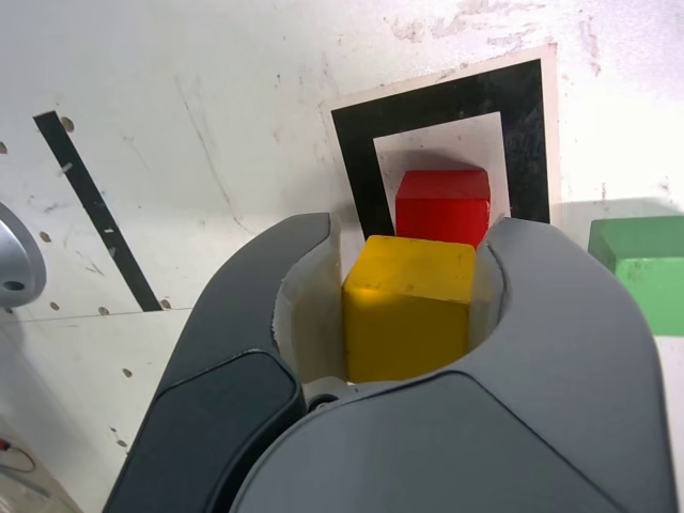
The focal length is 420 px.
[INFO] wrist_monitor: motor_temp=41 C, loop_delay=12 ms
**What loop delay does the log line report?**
12 ms

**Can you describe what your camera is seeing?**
A grey gripper is around a yellow block above a scuffed white surface, with a red block by a black square outline and a green block off to the right.

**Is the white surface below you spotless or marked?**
It is marked, with scuffs, scratches and small spots.

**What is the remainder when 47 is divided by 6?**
5

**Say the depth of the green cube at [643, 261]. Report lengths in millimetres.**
171 millimetres.

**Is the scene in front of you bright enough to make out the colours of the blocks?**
Yes, the scene is brightly lit and the block colours are clear.

